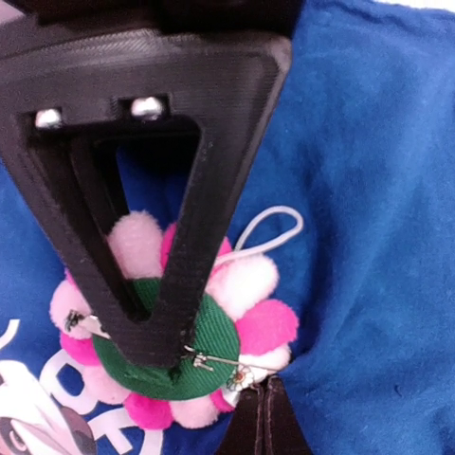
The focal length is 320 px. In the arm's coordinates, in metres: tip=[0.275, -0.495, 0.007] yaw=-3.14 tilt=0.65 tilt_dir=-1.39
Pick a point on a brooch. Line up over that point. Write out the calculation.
Brooch: at (216, 336)
Going straight down, the gripper lands at: (264, 386)
Offset right in the picture: about -0.010 m
Offset up in the picture: about 0.020 m
Picture right, in the arm's axes = (cos(yaw), sin(yaw)) = (cos(-3.14), sin(-3.14)) = (-1.000, -0.002)
Picture up, in the arm's axes = (-sin(yaw), cos(yaw)) = (0.002, -1.000)
Move = offset right * picture right + offset up * picture up = -0.010 * (-1.000, -0.002) + 0.020 * (0.002, -1.000) = (0.010, -0.020) m
New position = tip + move = (0.275, -0.495) + (0.010, -0.020) = (0.285, -0.515) m
Distance to move = sqrt(0.010^2 + (-0.020)^2) = 0.022 m
Lined up before moving (within 0.02 m)? 0.022 >= 0.02, so no
